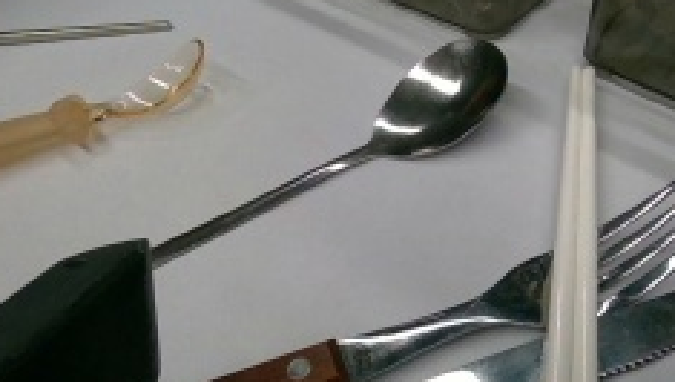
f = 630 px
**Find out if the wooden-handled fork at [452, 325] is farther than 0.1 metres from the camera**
yes

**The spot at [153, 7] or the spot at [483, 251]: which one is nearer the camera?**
the spot at [483, 251]

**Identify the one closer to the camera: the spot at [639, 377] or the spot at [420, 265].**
the spot at [639, 377]

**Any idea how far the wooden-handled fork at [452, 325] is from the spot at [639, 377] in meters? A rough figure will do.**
0.04 metres

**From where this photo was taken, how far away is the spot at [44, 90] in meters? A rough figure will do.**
0.27 metres

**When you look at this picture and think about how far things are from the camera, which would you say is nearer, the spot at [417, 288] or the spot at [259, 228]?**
the spot at [417, 288]

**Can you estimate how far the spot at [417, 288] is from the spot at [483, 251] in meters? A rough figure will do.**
0.02 metres

